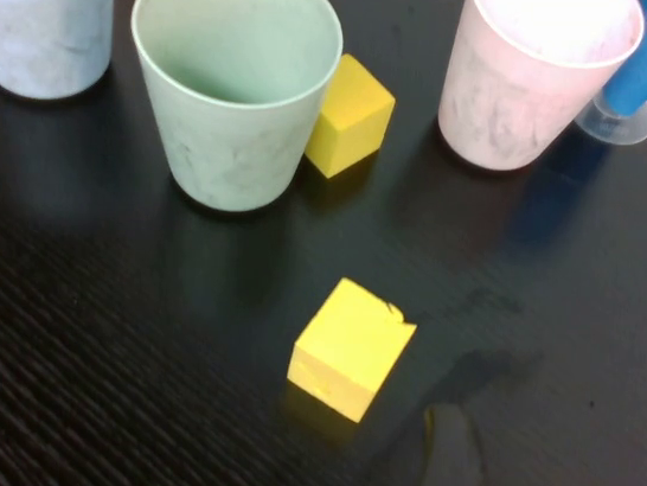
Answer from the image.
> Let me check the distance from the green cup near <237, 83> to the spot at <431, 167>. Answer in a sentence.
distance from the green cup near <237, 83> to the spot at <431, 167> is roughly 11.1 centimeters
> What's the range from the camera to the spot at <239, 421>? Answer in a sentence.
The image puts the spot at <239, 421> at a depth of 29.4 centimeters.
> Is the spot at <615, 193> in excess of 30 centimeters from the lens?
Yep
